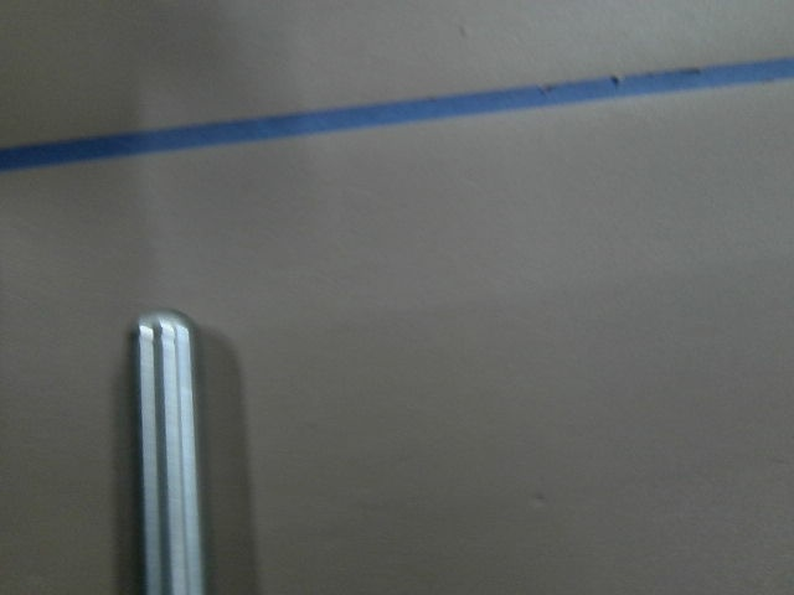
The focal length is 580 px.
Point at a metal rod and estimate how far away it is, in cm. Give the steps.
Location: (164, 334)
Edges: (140, 454), (196, 452)
Span in the image = √((196 - 140)² + (454 - 452)²) = 56 px
Actual span ≈ 1.9 cm
Distance from the camera = focal length · actual span / span in the image = 580 · 1.9 / 56 = 19.7 cm
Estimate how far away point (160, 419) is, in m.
0.197
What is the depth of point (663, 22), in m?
0.243
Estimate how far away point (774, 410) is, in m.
0.221
